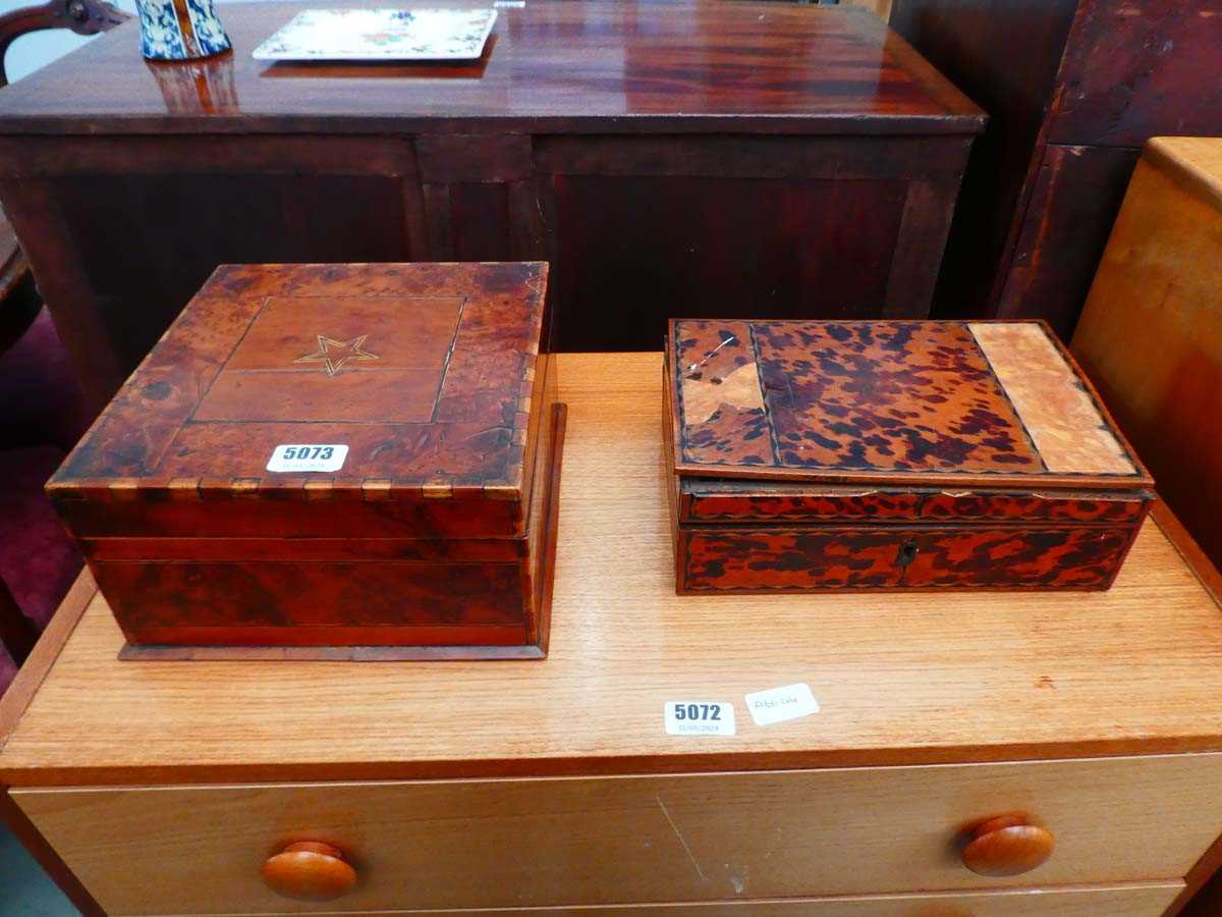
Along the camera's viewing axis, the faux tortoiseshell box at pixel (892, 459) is 71 cm out.
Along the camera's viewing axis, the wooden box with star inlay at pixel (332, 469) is 65 cm out.
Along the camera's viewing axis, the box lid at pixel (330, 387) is 70 cm out.
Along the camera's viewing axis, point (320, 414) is 68 cm out.
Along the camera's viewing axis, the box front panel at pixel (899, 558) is 74 cm out.
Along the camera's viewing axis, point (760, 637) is 73 cm out.
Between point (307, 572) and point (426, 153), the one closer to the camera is point (307, 572).
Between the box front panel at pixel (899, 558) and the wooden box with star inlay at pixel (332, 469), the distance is 35 cm.
